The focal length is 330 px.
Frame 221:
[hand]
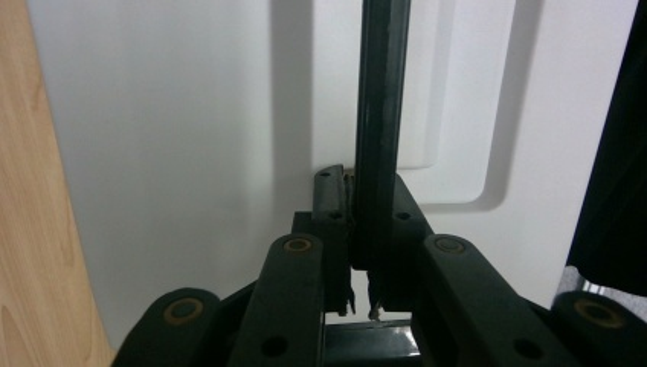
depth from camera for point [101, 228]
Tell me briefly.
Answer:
The camera is separated from point [101, 228] by 16.9 cm.
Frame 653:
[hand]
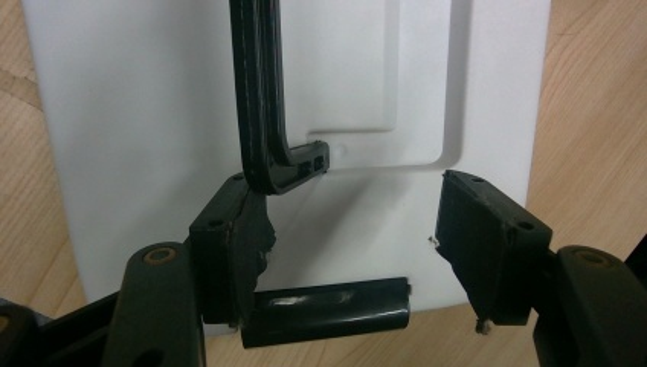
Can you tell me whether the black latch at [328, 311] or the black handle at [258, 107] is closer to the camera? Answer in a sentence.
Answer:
From the camera's viewpoint, the closer of the black latch at [328, 311] and the black handle at [258, 107] is the black handle.
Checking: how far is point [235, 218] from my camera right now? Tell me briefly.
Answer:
The camera is separated from point [235, 218] by 7.4 cm.
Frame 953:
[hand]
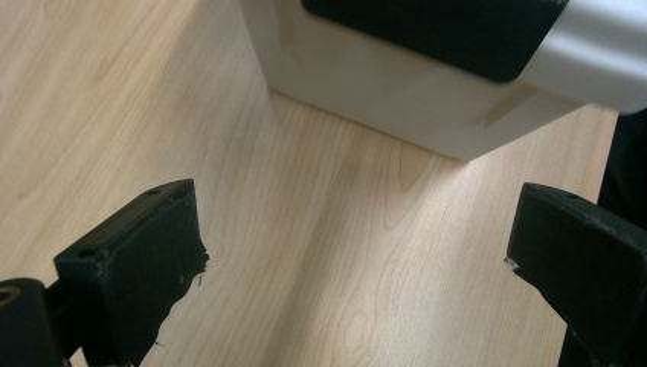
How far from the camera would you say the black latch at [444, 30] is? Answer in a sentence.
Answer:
The distance between the lens and the black latch at [444, 30] is 9.9 cm.
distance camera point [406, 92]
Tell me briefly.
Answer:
The z-distance from the camera to point [406, 92] is 16.4 cm.
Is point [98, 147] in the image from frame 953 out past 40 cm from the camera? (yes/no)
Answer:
no
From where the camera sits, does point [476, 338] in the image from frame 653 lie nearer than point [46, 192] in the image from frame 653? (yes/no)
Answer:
no
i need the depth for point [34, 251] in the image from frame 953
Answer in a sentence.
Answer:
The distance between the lens and point [34, 251] in the image from frame 953 is 20.6 cm.
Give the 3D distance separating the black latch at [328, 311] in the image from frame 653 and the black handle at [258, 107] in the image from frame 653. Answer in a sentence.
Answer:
The distance separating the black latch at [328, 311] in the image from frame 653 and the black handle at [258, 107] in the image from frame 653 is roughly 9.5 cm.
